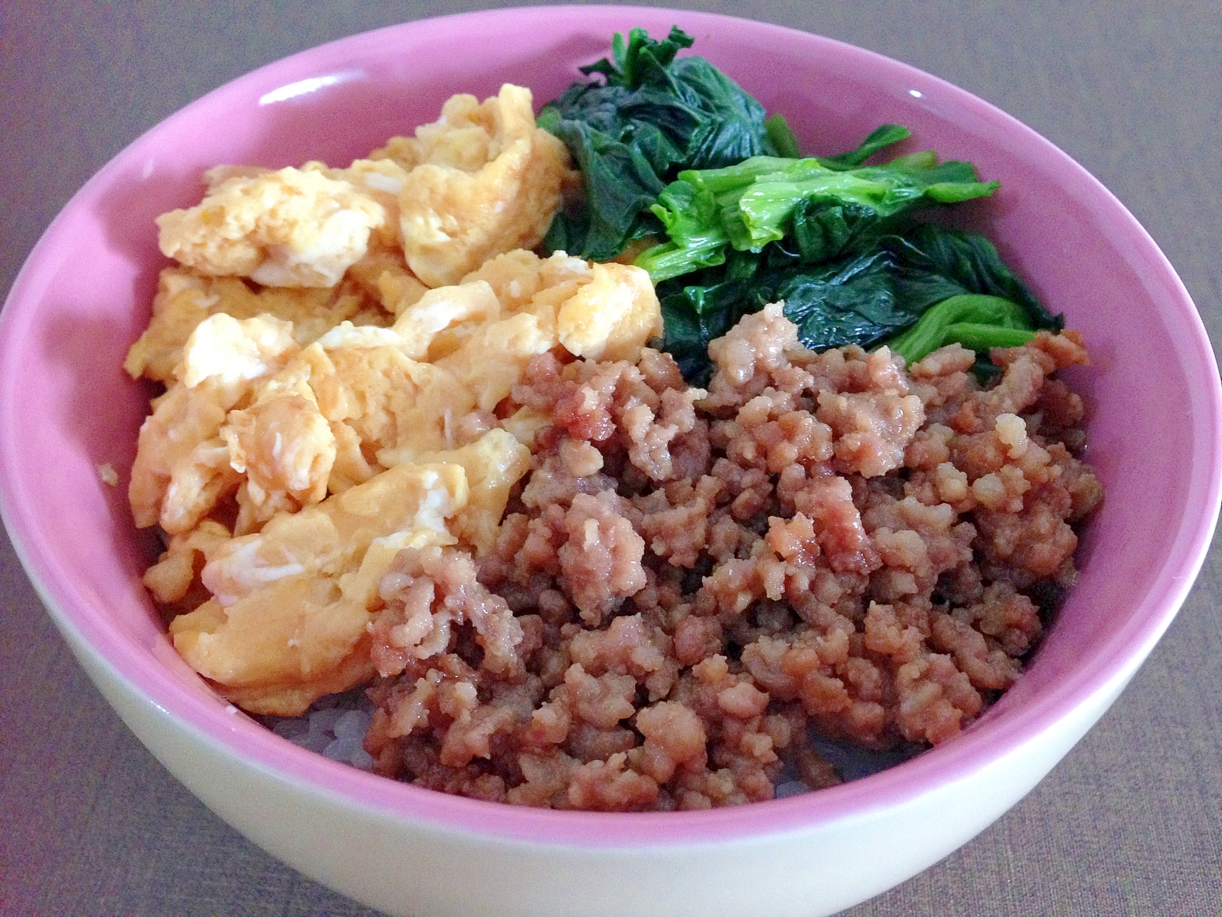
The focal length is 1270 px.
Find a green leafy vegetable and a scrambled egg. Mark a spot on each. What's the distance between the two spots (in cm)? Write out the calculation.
Green leafy vegetable: at (773, 217), depth ~ 17.5 cm
Scrambled egg: at (349, 384), depth ~ 16.1 cm
Offset in the image plane ~ 6.1 cm
Depth offset = 17.5 - 16.1 = 1.4 cm
Distance = sqrt(offset in the image plane**2 + depth offset**2) = sqrt(6.1**2 + 1.4**2) = 6.3 cm
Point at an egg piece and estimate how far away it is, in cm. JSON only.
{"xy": [311, 588], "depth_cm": 14.9}
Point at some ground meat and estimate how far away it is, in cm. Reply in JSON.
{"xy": [738, 574], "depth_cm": 14.4}
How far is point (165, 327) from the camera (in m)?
0.174
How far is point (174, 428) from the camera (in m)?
0.161
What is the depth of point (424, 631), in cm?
13.9
